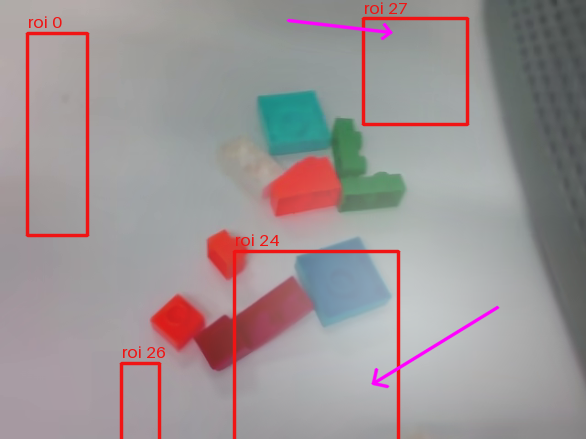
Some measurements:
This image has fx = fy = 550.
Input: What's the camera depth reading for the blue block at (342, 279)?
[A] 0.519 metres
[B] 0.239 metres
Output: [B] 0.239 metres
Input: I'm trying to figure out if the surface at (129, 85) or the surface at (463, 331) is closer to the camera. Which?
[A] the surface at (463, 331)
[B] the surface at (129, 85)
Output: [A] the surface at (463, 331)
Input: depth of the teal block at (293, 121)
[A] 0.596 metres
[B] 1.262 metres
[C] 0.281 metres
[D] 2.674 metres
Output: [C] 0.281 metres
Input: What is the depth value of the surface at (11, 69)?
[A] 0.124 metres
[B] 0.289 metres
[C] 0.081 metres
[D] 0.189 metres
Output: [B] 0.289 metres
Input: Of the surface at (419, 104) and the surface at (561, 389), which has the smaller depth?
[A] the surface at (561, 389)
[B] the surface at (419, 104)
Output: [A] the surface at (561, 389)
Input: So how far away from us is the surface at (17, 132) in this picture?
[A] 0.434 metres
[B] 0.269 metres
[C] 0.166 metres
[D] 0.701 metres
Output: [B] 0.269 metres
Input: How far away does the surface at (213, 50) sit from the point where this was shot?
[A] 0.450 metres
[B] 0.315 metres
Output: [B] 0.315 metres
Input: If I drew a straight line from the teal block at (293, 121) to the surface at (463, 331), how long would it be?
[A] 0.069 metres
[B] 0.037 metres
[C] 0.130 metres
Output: [C] 0.130 metres
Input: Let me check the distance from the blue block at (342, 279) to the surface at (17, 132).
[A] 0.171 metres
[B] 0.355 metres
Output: [A] 0.171 metres
